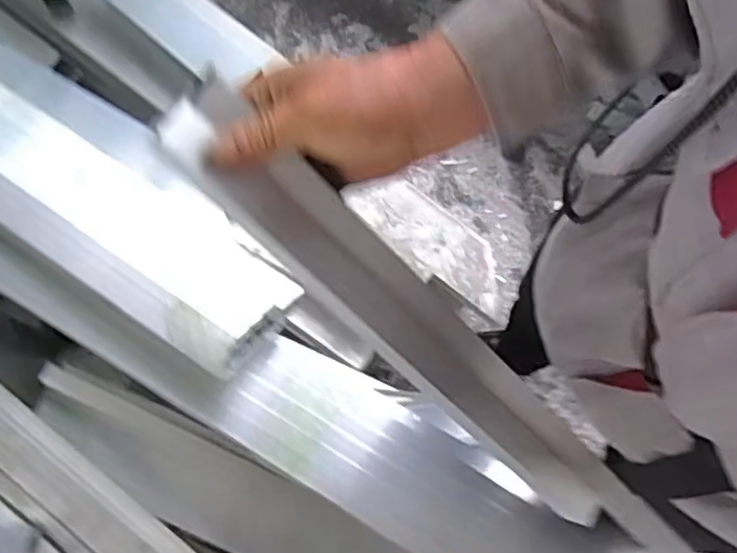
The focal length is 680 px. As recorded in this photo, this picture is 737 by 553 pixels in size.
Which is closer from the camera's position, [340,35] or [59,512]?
[59,512]

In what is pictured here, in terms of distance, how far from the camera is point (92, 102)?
0.975 metres

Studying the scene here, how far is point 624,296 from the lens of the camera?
0.415m

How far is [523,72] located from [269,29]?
120.6cm

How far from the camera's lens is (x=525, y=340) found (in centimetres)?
120.9

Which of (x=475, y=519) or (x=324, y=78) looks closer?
(x=324, y=78)

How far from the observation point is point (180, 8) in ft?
3.272

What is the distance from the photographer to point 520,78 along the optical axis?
39.1 centimetres

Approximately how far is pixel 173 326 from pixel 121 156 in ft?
0.835

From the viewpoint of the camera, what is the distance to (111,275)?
766mm

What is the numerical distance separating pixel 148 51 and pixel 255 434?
0.598 metres

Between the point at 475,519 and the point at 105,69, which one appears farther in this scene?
the point at 105,69

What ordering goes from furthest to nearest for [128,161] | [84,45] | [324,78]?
[84,45], [128,161], [324,78]

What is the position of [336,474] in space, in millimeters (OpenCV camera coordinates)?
(-38, 232, 790)

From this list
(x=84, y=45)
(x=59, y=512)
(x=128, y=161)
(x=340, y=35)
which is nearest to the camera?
(x=59, y=512)

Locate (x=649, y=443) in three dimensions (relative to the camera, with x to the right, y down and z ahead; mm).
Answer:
(185, 110, 445)

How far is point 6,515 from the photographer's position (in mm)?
670

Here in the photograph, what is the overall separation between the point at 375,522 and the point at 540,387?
614 millimetres

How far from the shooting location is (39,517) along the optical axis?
0.671 meters

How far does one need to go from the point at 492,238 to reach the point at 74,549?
3.101ft

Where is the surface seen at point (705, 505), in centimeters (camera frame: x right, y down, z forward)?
(21.6, 14.7, 43.5)

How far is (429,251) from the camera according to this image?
108.9 cm

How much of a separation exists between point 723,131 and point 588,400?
0.250 m
